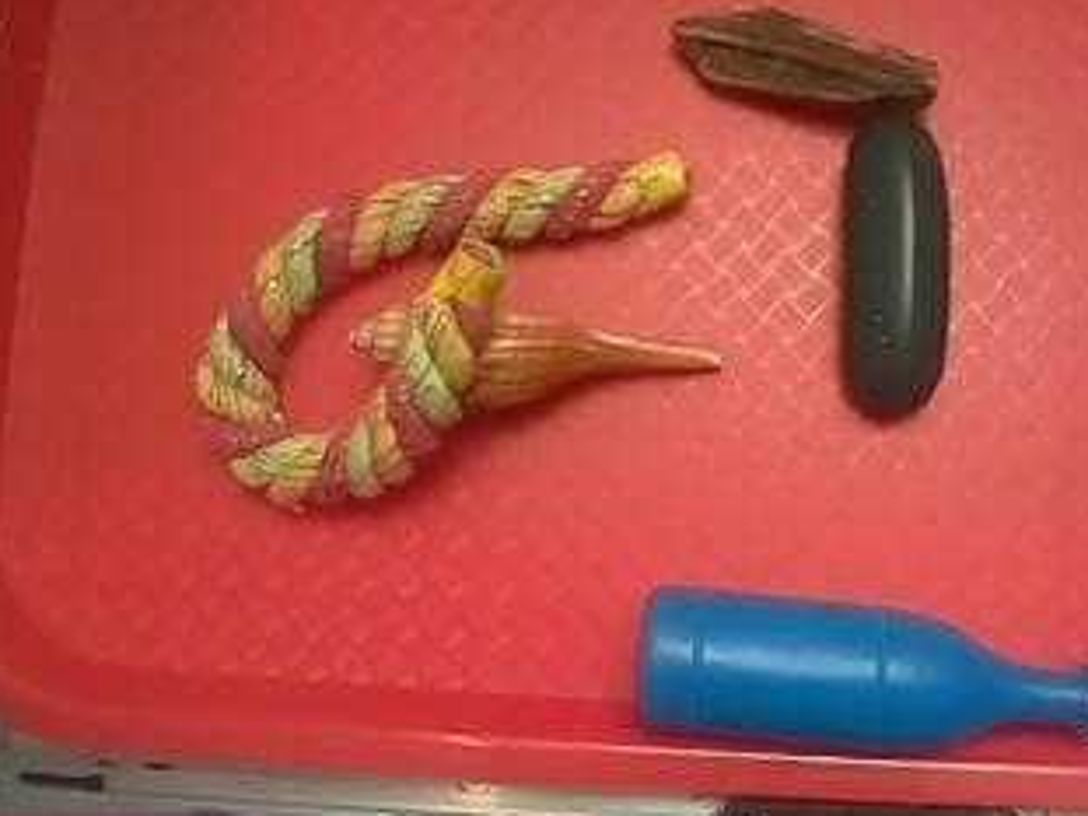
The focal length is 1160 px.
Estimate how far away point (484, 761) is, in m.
0.275
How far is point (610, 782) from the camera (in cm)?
27.4
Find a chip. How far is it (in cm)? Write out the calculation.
Pixel: (806, 61)
Edge pixels: (672, 31), (934, 92)
Size in the image = √((934 − 672)² + (92 − 31)²) = 269 px
Real size ≈ 6.8 cm
Depth = focal length × real size / size in the image = 1160 × 6.8 / 269 = 29.3 cm
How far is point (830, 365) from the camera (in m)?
0.292
